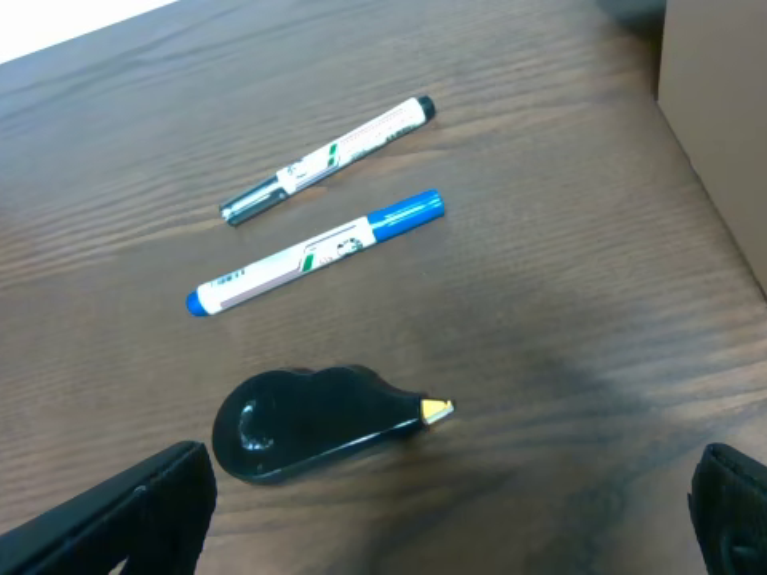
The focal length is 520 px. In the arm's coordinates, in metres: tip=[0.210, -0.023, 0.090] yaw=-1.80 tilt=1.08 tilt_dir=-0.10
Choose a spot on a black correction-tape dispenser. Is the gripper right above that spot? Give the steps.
Black correction-tape dispenser: at (301, 417)
Spot straight below the gripper: (511, 553)
Offset right in the picture ≈ -0.079 m
Offset up in the picture ≈ 0.048 m
Picture right, in the arm's axes = (cos(yaw), sin(yaw)) = (cos(-1.80), sin(-1.80)) = (-0.227, -0.974)
Picture up, in the arm's axes = (-sin(yaw), cos(yaw)) = (0.974, -0.227)
Move = offset right * picture right + offset up * picture up = -0.079 * (-0.227, -0.974) + 0.048 * (0.974, -0.227) = (0.065, 0.066) m
New position = tip + move = (0.210, -0.023) + (0.065, 0.066) = (0.275, 0.043) m
Distance to move = sqrt(0.065^2 + 0.066^2) = 0.093 m
Lined up (within 0.02 m)? 0.093 >= 0.02, so no
